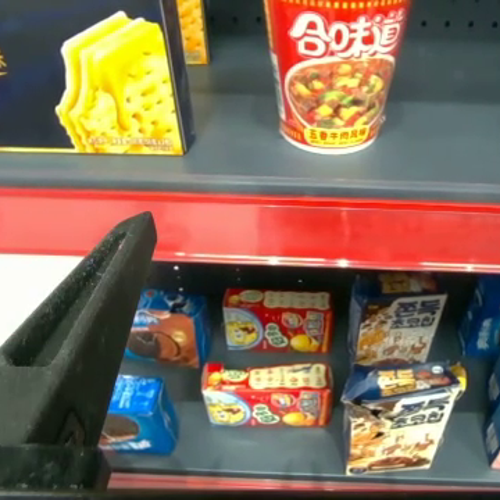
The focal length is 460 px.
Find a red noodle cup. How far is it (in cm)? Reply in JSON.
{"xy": [334, 39], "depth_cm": 24.0}
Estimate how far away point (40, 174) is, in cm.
27.4
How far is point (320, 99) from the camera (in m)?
0.267
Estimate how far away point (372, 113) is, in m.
0.283
